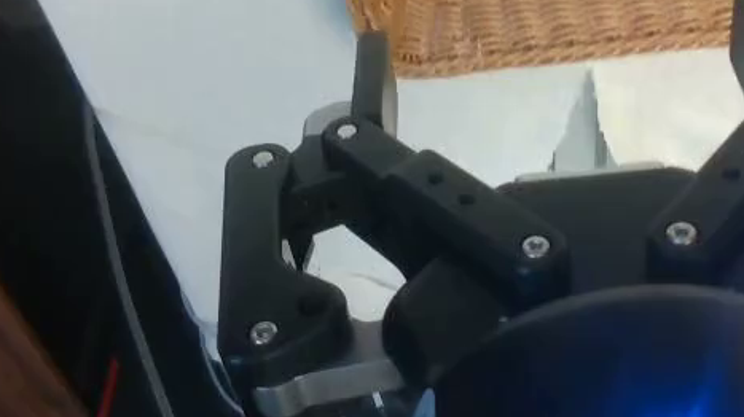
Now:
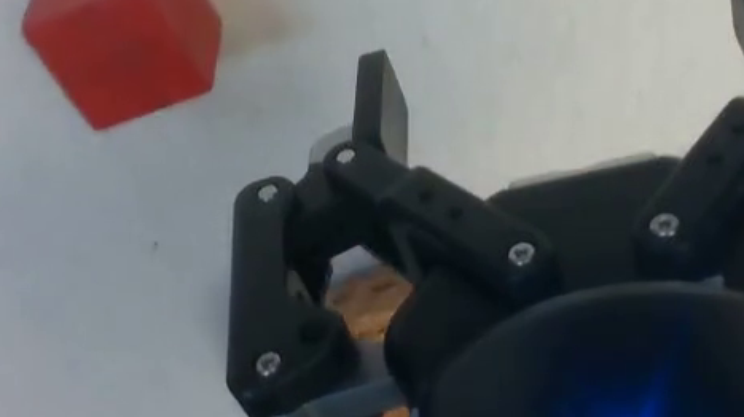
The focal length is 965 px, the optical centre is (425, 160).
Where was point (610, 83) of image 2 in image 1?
out of view
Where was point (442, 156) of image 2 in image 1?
out of view
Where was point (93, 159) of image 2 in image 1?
out of view
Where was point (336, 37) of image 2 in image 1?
out of view
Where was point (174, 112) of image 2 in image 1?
out of view
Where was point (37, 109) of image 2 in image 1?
out of view
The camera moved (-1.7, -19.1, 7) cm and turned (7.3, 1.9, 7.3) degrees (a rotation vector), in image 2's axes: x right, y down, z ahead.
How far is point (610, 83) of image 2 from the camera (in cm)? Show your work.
Match in image 1: out of view, so can't triangulate
Depth by eye ≈ 43.0 cm
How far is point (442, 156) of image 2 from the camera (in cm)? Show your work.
Match in image 1: out of view, so can't triangulate
Depth by eye ≈ 44.7 cm
